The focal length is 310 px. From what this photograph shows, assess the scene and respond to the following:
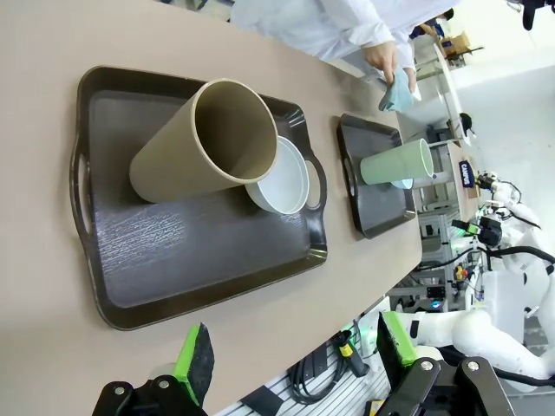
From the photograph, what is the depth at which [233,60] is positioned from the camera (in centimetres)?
47.4

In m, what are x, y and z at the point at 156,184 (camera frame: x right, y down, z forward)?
(-0.113, -0.028, 0.282)

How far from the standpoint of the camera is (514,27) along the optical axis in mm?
2744

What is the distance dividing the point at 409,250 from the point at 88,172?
0.900 m

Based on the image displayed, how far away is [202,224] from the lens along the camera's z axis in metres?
0.392

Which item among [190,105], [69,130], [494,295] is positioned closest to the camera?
[190,105]

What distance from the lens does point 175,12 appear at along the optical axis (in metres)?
0.395

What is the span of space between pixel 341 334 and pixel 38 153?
78.1cm

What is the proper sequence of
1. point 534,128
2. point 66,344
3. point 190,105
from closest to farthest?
1. point 190,105
2. point 66,344
3. point 534,128

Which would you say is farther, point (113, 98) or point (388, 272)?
point (388, 272)

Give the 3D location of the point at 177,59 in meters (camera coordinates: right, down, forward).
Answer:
(-0.140, -0.217, 0.393)

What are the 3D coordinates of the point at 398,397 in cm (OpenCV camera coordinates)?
(3.4, 5.2, 7.4)

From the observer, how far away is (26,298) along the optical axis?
0.740 ft

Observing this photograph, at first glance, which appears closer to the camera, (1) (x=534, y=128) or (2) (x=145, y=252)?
(2) (x=145, y=252)

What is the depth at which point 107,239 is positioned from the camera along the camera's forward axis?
299 mm

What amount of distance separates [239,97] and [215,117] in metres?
0.038

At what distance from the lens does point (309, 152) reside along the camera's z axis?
0.549 m

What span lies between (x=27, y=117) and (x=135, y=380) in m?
0.307

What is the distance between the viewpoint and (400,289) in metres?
2.403

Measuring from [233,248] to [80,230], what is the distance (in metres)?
0.213

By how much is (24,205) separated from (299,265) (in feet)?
1.298

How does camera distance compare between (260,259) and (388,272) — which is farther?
(388,272)

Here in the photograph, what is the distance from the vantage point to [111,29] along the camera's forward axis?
1.041 feet
